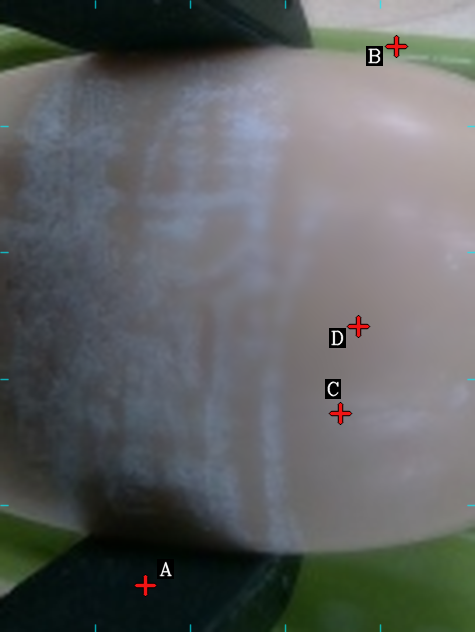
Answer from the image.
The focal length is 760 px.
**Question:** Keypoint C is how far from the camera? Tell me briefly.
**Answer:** About 0.07 meters.

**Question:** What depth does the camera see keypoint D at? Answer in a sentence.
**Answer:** I'd estimate 0.07 meters.

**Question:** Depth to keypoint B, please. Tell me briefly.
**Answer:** Roughly 0.10 meters.

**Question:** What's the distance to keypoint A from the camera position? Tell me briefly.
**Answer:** 0.08 meters from the camera.

